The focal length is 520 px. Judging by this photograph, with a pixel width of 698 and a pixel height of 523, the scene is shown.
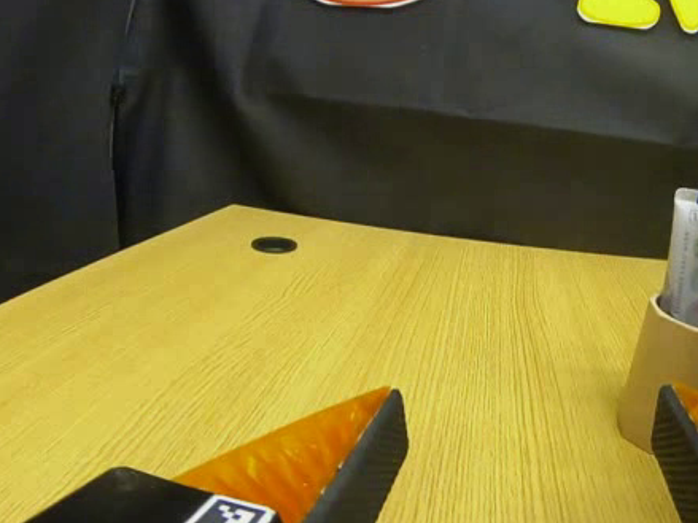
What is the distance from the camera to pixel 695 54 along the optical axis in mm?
470

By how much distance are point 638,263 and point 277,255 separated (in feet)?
1.430

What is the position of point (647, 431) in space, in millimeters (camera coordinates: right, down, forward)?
(157, 117, 238)

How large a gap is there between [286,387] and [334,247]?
0.292m

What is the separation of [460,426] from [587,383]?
0.106m

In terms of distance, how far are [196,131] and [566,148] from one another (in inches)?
20.71

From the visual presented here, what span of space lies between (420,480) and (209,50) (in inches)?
26.47

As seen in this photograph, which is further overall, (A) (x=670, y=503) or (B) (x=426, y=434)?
(B) (x=426, y=434)

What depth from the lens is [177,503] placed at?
0.092 m

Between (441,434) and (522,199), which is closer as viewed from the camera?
(441,434)

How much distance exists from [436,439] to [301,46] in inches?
22.64

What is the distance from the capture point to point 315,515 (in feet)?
0.313

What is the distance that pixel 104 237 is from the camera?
29.79 inches

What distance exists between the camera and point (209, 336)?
37.5cm

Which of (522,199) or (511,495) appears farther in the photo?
(522,199)

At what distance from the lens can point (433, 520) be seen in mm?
211

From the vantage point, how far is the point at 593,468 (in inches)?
9.21

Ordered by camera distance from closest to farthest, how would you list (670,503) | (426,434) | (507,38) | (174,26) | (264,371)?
(670,503)
(426,434)
(264,371)
(507,38)
(174,26)

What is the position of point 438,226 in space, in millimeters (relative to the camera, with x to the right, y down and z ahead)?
(116, -52, 657)

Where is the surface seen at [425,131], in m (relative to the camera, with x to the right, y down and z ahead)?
(0.091, -0.185, 0.615)

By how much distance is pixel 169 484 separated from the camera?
10.0cm

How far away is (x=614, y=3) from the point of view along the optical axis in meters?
0.489

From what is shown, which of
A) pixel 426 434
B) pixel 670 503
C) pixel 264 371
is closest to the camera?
pixel 670 503
